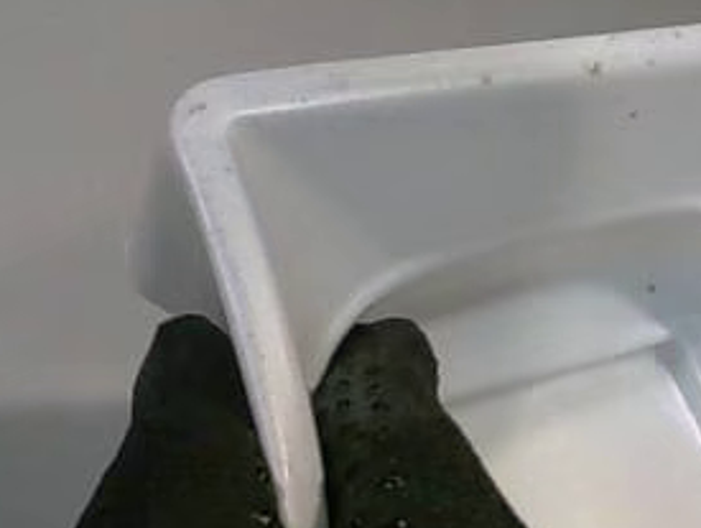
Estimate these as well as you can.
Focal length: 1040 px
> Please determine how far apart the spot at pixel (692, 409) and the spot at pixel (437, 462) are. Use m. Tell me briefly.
~0.077 m
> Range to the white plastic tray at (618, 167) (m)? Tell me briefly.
Roughly 0.113 m from the viewpoint.
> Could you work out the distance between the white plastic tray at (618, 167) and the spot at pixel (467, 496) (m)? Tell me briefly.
~0.055 m
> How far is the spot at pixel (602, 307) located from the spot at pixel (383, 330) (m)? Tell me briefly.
0.048 m
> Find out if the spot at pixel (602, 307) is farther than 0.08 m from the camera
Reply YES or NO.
YES
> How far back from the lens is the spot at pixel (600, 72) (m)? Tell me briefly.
I'd say 0.102 m.
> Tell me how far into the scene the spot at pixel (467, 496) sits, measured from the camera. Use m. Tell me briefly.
It's roughly 0.069 m from the lens.
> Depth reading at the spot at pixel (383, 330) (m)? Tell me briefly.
It's roughly 0.092 m from the lens.
